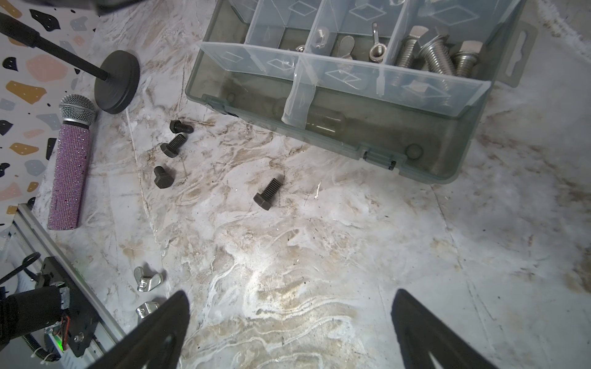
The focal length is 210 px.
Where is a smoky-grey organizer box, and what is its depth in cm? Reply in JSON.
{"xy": [397, 117], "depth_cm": 20.9}
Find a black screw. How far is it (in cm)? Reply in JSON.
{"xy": [263, 197], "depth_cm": 23.9}
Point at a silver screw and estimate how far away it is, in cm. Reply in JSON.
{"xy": [429, 48], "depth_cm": 17.5}
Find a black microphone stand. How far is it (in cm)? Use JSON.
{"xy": [118, 73], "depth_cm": 37.9}
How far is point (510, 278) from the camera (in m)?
0.17
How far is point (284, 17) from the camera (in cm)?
25.4
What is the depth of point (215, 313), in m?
0.26
